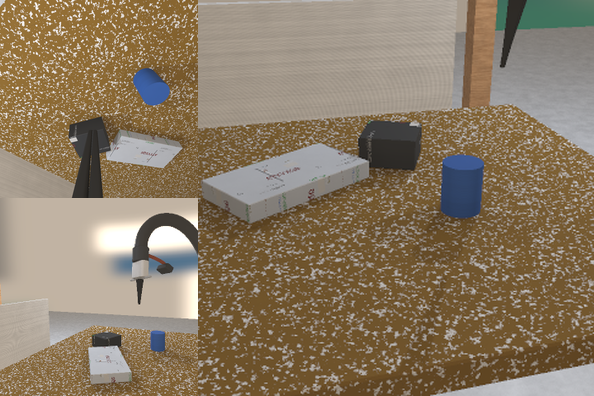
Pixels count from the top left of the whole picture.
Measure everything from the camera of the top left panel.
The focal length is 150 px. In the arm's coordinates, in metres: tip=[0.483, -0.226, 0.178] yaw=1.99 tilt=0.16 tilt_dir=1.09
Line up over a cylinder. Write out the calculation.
Cylinder: at (151, 87)
Spot straight below the gripper: (88, 77)
Gap right in the image ≈ 0.100 m
Gap up in the image ≈ 0.004 m
Image right, in the arm's axes = (cos(yaw), sin(yaw)) = (cos(1.99), sin(1.99)) = (-0.407, 0.913)
Image up, in the arm's axes = (-sin(yaw), cos(yaw)) = (-0.913, -0.407)
Move = gap right × image right + gap up × image up = 0.100 × (-0.407, 0.913) + 0.004 × (-0.913, -0.407) = (-0.044, 0.090) m
New position = tip + move = (0.483, -0.226) + (-0.044, 0.090) = (0.439, -0.136) m
Distance to move = √((-0.044)² + 0.090²) = 0.100 m
Lined up to begin with (within 0.02 m)? 0.100 ≥ 0.02, so no
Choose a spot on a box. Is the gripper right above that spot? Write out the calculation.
Box: at (81, 133)
Spot straight below the gripper: (88, 77)
Gap right in the image ≈ -0.022 m
Gap up in the image ≈ -0.111 m
Image right, in the arm's axes = (cos(yaw), sin(yaw)) = (cos(1.99), sin(1.99)) = (-0.407, 0.913)
Image up, in the arm's axes = (-sin(yaw), cos(yaw)) = (-0.913, -0.407)
Move = gap right × image right + gap up × image up = -0.022 × (-0.407, 0.913) + (-0.111) × (-0.913, -0.407) = (0.110, 0.025) m
New position = tip + move = (0.483, -0.226) + (0.110, 0.025) = (0.593, -0.201) m
Distance to move = √(0.110² + 0.025²) = 0.113 m
Lined up (within 0.02 m)? 0.113 ≥ 0.02, so no
